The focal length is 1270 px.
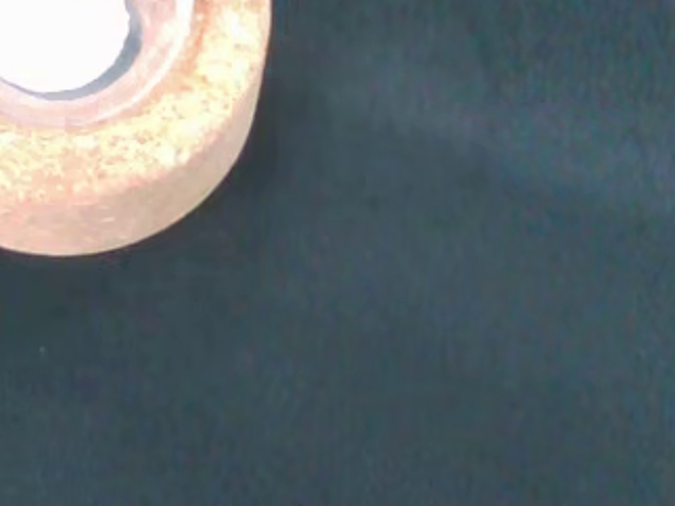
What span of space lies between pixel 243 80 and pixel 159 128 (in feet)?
0.058

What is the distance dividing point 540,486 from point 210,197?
0.278ft

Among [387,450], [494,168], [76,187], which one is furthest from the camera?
[494,168]

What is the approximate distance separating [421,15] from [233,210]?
0.059 meters

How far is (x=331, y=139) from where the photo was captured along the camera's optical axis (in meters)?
0.261

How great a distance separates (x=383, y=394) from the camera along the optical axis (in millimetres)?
245

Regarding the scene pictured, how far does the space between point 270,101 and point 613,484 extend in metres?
0.101

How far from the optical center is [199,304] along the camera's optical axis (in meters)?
0.246

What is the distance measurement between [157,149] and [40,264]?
1.49 inches

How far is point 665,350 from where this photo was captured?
25.7cm

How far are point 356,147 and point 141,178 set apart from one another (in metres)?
0.054

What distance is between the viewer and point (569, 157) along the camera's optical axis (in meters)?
0.267

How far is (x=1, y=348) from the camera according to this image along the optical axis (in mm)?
237

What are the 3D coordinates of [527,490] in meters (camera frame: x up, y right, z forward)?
(-0.045, 0.036, 0.244)

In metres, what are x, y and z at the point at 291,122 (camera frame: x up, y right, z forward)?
(0.026, -0.009, 0.261)

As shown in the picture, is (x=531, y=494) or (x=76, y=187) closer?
(x=76, y=187)

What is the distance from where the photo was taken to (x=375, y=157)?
26.1 centimetres

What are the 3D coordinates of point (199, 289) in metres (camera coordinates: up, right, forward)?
(-0.007, -0.027, 0.246)

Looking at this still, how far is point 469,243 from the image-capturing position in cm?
25.8

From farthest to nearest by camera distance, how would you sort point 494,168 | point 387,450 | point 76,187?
1. point 494,168
2. point 387,450
3. point 76,187

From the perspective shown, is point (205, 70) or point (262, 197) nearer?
point (205, 70)

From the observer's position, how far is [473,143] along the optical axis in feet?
0.870

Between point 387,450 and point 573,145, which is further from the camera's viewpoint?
point 573,145
